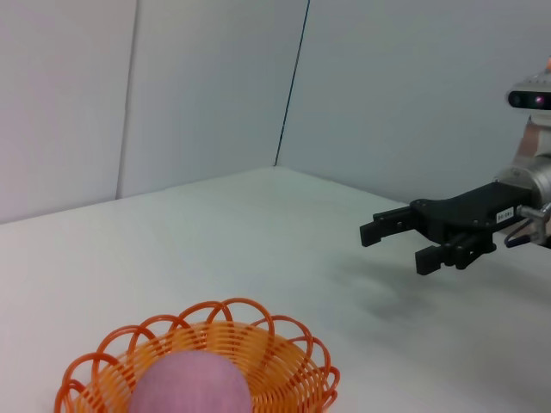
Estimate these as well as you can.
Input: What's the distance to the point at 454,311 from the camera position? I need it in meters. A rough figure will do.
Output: 0.50m
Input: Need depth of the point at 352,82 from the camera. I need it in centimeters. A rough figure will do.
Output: 82cm
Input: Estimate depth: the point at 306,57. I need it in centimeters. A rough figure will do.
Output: 84cm
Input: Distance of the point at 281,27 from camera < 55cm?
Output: No
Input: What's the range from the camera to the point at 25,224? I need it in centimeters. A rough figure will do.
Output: 51cm
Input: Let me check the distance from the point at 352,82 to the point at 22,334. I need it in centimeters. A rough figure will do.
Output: 62cm
